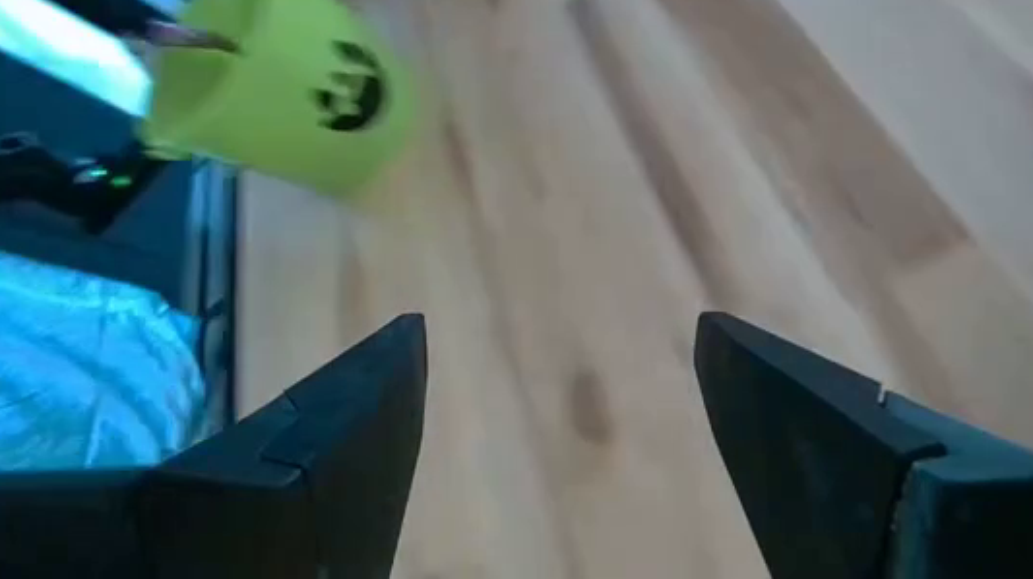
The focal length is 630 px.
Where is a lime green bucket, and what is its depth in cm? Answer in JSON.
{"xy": [293, 107], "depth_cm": 35.4}
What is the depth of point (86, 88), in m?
2.551
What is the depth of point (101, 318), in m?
2.086
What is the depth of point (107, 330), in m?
2.073
